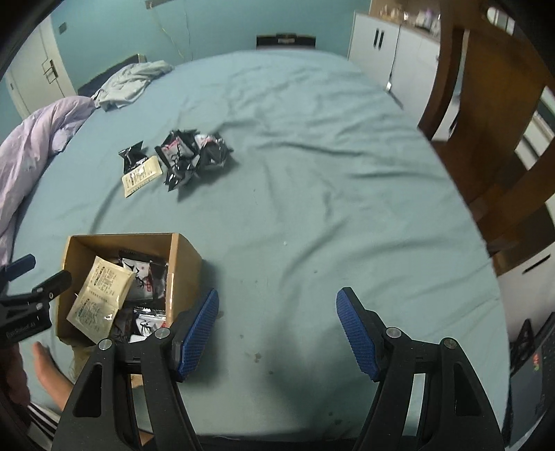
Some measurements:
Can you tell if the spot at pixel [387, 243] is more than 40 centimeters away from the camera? no
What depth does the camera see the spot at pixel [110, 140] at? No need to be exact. 37 centimeters
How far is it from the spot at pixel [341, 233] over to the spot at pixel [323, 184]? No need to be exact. 8 centimeters
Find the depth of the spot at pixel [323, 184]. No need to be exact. 30 centimeters
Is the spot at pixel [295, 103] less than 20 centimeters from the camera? no
